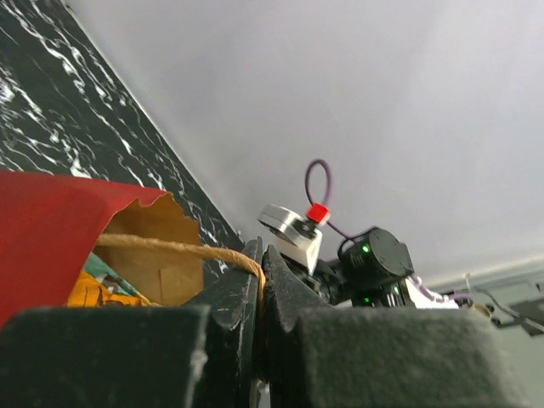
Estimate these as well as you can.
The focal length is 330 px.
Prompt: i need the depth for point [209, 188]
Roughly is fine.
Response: It's roughly 81 cm from the lens.

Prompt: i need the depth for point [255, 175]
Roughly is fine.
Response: It's roughly 79 cm from the lens.

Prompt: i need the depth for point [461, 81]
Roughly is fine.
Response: It's roughly 59 cm from the lens.

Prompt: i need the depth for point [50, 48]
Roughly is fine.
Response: It's roughly 55 cm from the lens.

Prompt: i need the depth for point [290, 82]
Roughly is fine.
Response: It's roughly 65 cm from the lens.

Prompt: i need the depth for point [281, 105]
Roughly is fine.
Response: It's roughly 68 cm from the lens.

